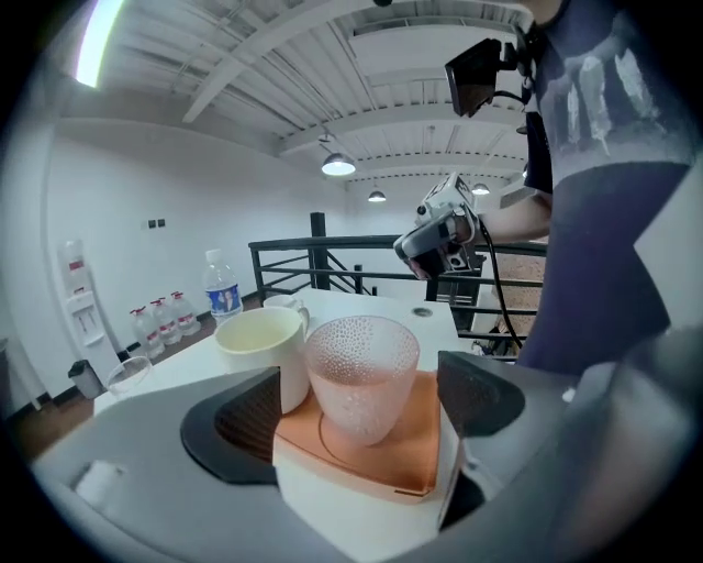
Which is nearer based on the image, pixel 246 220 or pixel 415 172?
pixel 246 220

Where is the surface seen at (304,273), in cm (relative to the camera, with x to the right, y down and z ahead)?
(-38.1, -3.1, 117.9)

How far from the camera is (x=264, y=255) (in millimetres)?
2646

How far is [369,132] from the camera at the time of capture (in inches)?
101.23

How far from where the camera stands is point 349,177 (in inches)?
198.23

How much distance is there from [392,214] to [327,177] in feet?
7.60

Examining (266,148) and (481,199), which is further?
(481,199)

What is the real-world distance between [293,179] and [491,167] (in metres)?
4.71

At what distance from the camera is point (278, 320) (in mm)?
175

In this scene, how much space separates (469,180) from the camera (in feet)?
13.93

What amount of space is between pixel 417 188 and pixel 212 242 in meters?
5.43

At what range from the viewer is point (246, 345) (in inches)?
6.03

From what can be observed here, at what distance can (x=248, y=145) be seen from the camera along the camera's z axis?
2.04 m

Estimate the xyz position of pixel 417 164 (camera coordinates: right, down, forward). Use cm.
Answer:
(147.6, -274.6, 343.8)

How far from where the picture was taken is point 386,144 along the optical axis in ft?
9.91

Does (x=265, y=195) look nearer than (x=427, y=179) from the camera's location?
Yes

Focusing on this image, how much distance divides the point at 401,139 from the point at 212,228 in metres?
3.75

